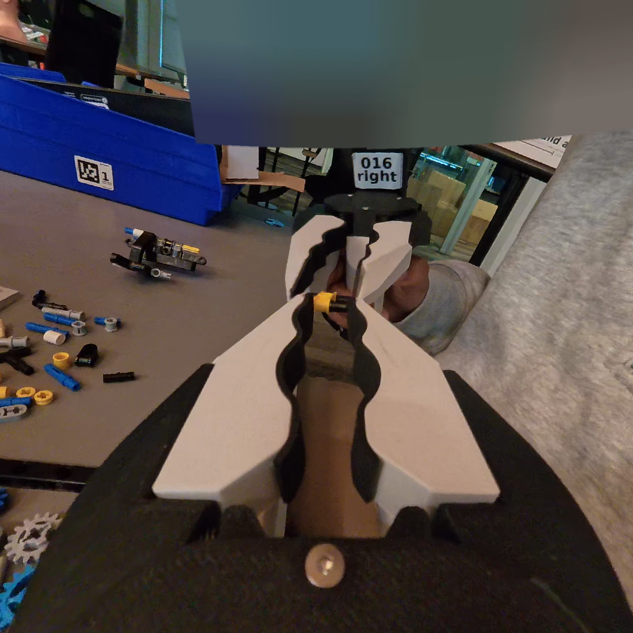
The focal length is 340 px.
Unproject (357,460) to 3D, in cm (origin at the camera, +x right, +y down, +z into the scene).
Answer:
(1.0, 3.5, 7.8)

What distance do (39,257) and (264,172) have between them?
1.120ft

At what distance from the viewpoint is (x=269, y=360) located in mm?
97

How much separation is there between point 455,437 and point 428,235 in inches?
7.16

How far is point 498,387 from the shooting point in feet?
0.740

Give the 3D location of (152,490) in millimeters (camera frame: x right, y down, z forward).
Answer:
(-31, 33, 64)

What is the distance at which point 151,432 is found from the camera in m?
0.076

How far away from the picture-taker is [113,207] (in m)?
0.431

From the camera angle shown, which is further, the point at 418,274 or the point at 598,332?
the point at 418,274

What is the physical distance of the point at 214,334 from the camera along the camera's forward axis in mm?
271

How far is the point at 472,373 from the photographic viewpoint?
0.254 metres

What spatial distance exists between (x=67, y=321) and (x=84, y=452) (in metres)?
0.107

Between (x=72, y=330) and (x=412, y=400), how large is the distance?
0.239 metres

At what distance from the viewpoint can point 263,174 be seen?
537mm

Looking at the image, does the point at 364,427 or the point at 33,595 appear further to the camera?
the point at 364,427

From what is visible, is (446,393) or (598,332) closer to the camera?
(446,393)

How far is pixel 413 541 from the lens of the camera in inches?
2.05

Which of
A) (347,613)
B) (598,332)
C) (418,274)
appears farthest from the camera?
(418,274)

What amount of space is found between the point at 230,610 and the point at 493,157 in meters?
0.742

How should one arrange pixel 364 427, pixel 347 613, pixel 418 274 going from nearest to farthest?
pixel 347 613 < pixel 364 427 < pixel 418 274

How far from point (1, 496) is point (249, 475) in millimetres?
135

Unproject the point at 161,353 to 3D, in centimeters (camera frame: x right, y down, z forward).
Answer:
(-10.5, 2.6, 23.6)

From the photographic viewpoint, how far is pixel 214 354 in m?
0.250
